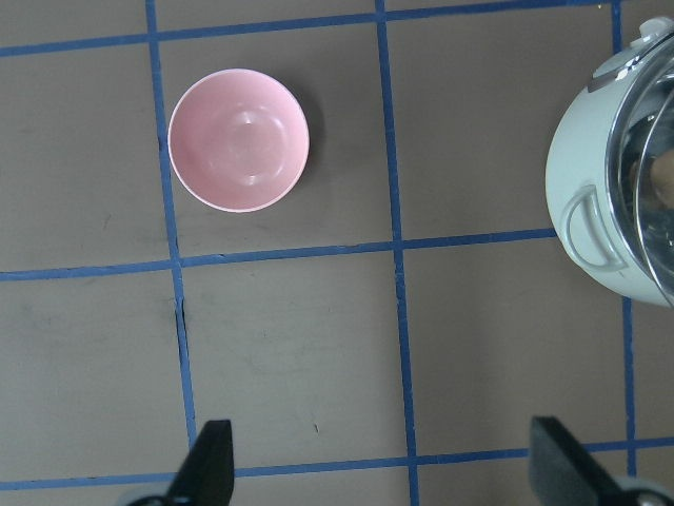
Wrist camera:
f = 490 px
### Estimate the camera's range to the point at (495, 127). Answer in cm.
~51.0 centimeters.

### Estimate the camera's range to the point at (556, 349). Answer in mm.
~526 millimeters.

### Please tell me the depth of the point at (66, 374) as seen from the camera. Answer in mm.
~538 millimeters.

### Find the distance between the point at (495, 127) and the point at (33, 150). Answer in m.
~0.493 meters.

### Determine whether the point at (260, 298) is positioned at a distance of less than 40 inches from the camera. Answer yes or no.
Yes.

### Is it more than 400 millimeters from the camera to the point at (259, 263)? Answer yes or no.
Yes.

